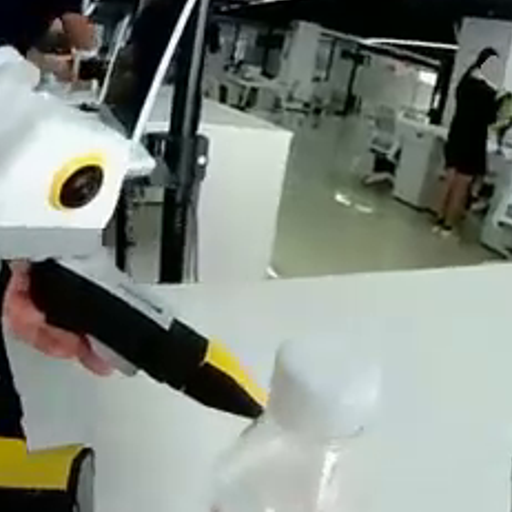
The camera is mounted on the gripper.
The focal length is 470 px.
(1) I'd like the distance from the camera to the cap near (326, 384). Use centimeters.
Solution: About 12.4 cm
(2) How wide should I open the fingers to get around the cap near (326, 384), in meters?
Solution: About 0.030 m
